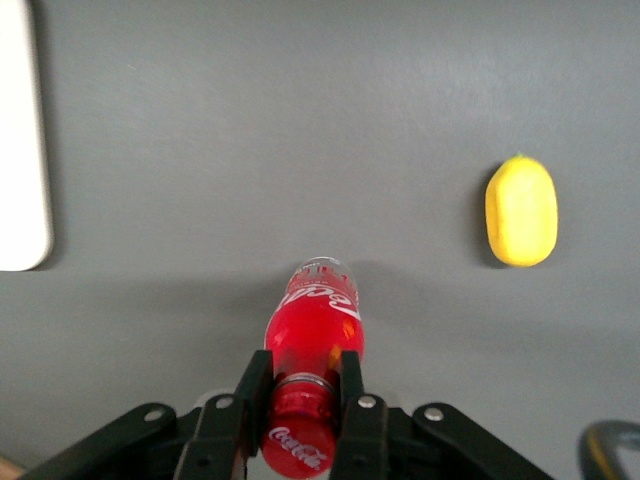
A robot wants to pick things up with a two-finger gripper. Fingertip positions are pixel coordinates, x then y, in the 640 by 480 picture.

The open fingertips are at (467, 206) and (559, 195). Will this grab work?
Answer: Yes

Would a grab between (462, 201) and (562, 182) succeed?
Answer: Yes

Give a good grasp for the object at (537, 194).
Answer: [[465, 209], [561, 209]]

